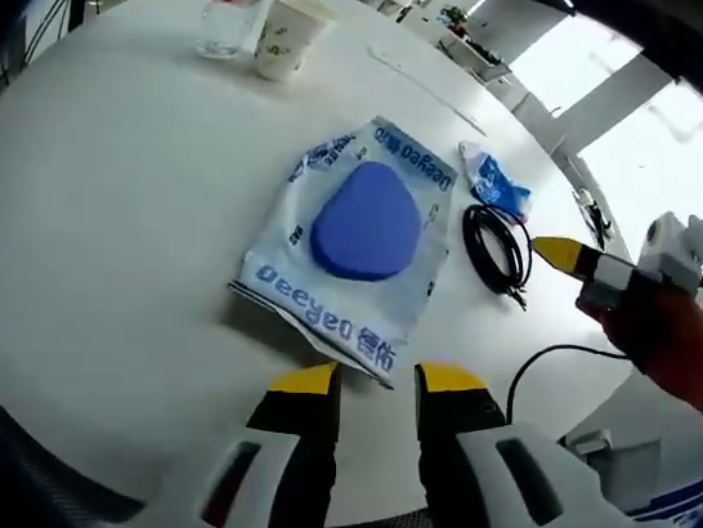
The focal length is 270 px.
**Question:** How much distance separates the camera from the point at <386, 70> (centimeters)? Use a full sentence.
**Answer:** The point at <386, 70> lies at roughly 35.9 cm from the camera.

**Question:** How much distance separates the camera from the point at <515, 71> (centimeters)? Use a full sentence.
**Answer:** The point at <515, 71> lies at roughly 269.6 cm from the camera.

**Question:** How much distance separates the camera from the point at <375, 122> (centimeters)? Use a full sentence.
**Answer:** The point at <375, 122> lies at roughly 23.1 cm from the camera.

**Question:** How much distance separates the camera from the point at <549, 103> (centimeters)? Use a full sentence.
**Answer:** The point at <549, 103> lies at roughly 223.3 cm from the camera.

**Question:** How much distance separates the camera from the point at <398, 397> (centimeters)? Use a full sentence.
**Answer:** The point at <398, 397> lies at roughly 15.3 cm from the camera.

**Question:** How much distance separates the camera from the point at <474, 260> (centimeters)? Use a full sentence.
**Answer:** The point at <474, 260> lies at roughly 24.6 cm from the camera.

